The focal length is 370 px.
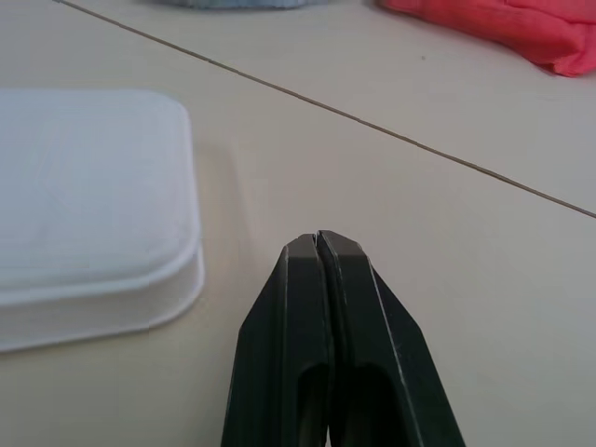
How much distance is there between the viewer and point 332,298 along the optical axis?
0.215 feet

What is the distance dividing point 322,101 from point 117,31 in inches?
6.49

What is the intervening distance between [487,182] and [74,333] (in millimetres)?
180

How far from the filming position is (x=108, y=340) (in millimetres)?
96

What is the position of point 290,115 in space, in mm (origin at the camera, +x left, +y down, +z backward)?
(2, -58, -198)

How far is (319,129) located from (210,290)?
11.5 cm

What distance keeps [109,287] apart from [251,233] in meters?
0.052

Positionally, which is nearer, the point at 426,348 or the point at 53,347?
the point at 426,348

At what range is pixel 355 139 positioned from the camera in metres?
0.190

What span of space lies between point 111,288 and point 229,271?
3.6 centimetres

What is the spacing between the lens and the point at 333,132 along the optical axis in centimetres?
19.2

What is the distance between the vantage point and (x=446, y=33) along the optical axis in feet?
1.088

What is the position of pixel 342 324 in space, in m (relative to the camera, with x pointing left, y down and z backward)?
(-0.008, 0.017, -0.061)

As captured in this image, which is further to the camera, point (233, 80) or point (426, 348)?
point (233, 80)

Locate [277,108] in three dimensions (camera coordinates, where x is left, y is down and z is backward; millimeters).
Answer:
(8, -63, -203)

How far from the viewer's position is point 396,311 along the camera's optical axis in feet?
0.210

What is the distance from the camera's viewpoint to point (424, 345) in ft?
0.198

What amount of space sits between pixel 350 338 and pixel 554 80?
32.8 cm

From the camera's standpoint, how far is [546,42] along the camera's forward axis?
285 mm

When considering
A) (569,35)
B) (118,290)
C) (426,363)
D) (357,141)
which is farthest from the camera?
(569,35)

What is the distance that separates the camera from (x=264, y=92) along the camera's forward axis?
0.703 feet

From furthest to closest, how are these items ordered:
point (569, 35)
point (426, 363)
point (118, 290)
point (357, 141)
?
point (569, 35) > point (357, 141) > point (118, 290) > point (426, 363)

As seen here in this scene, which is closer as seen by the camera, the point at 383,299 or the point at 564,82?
the point at 383,299
